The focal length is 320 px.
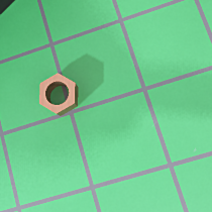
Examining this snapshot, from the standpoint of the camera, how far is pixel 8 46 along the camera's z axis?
0.607 feet

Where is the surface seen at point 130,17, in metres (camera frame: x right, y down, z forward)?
(0.014, -0.050, 0.181)

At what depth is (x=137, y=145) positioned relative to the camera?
16.9 centimetres

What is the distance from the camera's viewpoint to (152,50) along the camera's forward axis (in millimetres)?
177

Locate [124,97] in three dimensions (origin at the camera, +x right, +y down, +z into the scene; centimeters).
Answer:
(1.0, -0.5, 17.4)

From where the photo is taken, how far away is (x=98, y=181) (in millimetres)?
167

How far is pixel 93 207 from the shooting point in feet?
0.54

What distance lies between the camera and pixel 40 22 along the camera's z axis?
18.6 centimetres

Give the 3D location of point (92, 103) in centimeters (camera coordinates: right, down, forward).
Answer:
(-0.8, -0.1, 17.5)

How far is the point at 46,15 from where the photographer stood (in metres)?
0.19

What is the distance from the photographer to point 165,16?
0.18m

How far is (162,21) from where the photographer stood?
0.18m
